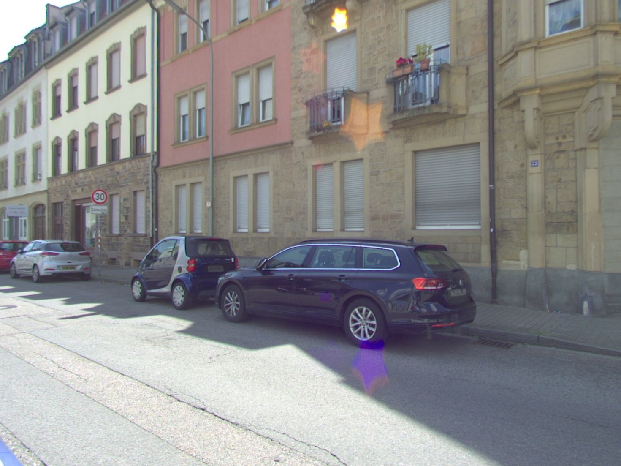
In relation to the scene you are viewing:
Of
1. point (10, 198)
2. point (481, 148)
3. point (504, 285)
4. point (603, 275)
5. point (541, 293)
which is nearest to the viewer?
point (603, 275)

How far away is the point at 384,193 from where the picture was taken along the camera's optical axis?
10299 mm

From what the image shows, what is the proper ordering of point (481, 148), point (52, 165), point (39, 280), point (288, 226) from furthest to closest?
point (52, 165), point (39, 280), point (288, 226), point (481, 148)

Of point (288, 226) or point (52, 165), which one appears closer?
point (288, 226)

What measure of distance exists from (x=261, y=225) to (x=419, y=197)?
5.50 metres

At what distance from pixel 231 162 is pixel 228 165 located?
0.18 meters

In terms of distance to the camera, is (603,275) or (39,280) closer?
(603,275)

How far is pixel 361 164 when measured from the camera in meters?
11.0

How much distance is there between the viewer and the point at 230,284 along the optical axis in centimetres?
774

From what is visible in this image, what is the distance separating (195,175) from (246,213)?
294 cm

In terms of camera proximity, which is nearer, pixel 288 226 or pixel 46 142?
pixel 288 226

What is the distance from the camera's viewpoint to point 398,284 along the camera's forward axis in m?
5.40

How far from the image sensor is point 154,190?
17143 millimetres

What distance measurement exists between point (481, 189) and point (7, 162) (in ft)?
110

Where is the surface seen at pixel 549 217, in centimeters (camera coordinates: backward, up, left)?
(-796, 28, -455)

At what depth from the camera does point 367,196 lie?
34.9 feet

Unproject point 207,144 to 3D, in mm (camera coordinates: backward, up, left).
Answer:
(-15147, 3085, 3692)

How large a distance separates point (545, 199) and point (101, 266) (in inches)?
754

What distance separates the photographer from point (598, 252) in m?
7.46

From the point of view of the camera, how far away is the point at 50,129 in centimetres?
2478

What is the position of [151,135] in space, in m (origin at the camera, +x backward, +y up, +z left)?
(-17.33, 3.87, 6.51)

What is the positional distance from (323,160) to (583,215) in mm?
6323

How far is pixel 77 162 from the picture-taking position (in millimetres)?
23206
